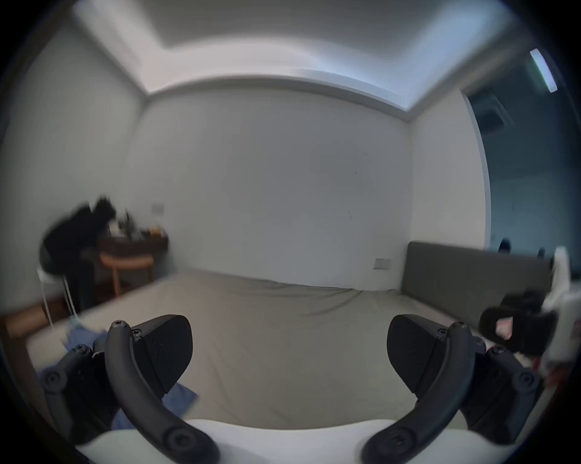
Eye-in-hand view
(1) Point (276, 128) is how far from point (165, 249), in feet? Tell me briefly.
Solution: I'd say 4.9ft.
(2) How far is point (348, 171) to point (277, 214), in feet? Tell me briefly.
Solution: Around 2.4ft, point to point.
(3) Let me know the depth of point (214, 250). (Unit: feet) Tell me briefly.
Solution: Maybe 4.6ft.
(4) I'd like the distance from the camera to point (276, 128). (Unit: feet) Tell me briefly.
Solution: Maybe 4.6ft.
